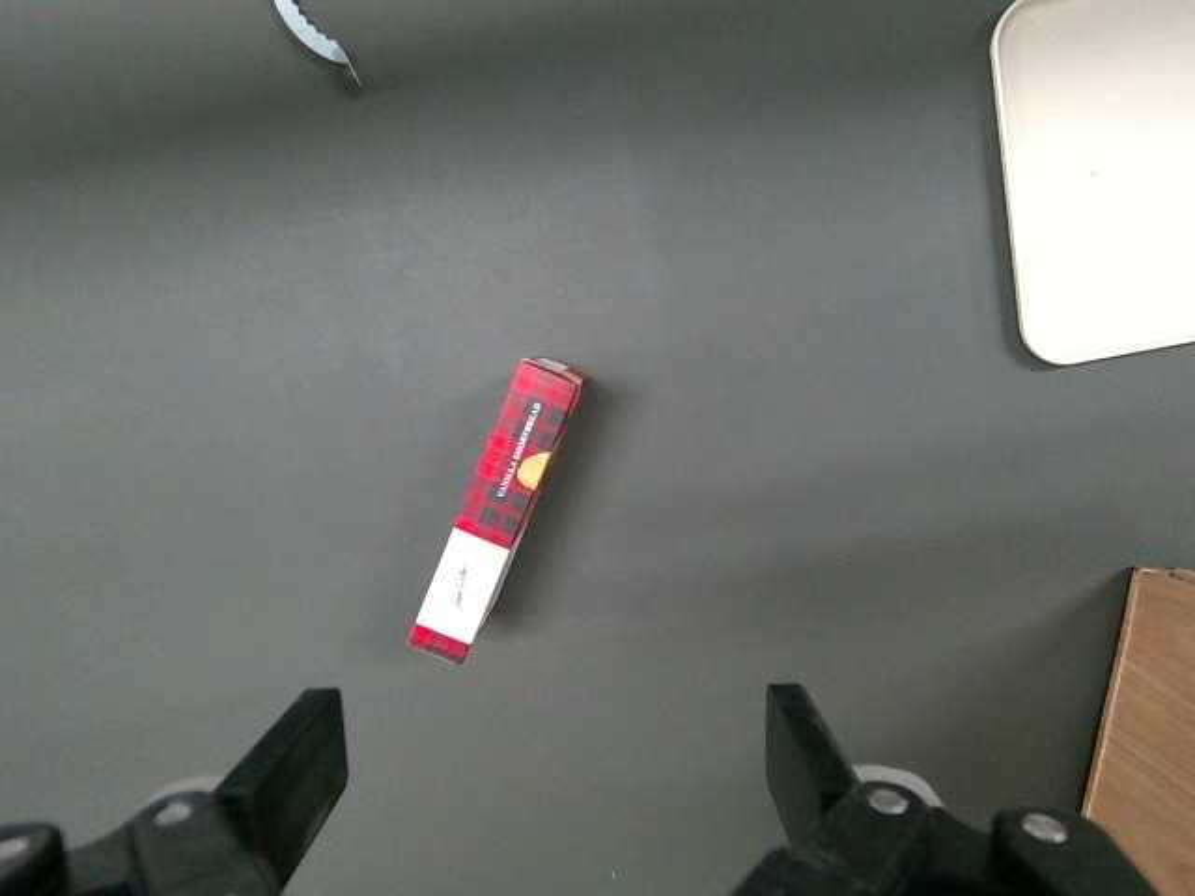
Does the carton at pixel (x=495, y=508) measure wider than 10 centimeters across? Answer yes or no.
No
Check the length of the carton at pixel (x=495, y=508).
21.8 centimeters
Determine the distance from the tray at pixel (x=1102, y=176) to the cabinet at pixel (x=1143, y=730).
40.7 centimeters
